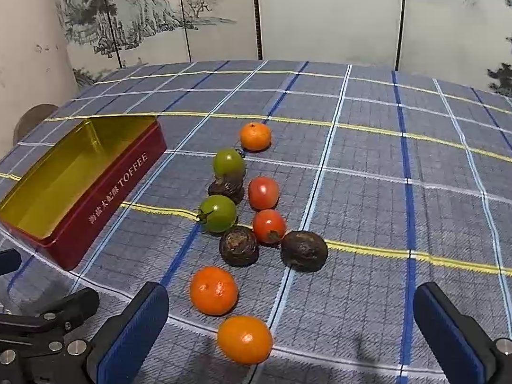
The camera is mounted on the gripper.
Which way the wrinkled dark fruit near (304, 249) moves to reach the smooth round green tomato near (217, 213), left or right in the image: left.
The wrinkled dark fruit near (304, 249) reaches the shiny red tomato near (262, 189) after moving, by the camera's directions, 3.8 cm left, 4.9 cm up and 5.8 cm forward.
